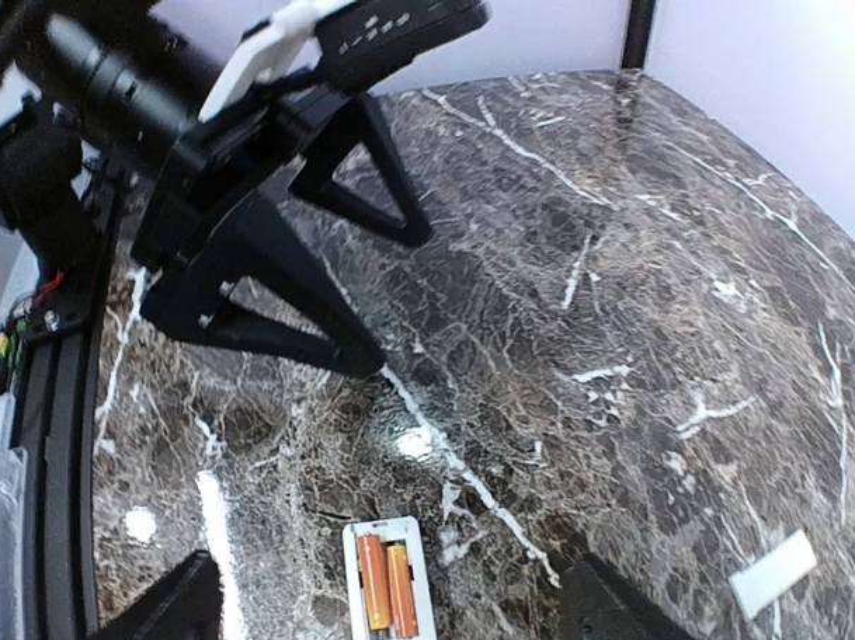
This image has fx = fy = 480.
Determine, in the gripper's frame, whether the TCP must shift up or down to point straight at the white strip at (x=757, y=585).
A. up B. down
B
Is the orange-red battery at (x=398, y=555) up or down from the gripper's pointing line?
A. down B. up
A
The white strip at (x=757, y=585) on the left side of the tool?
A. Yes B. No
B
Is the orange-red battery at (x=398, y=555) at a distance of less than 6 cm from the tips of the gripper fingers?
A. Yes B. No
B
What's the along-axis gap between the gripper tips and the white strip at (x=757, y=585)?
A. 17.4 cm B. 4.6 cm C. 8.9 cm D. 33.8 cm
B
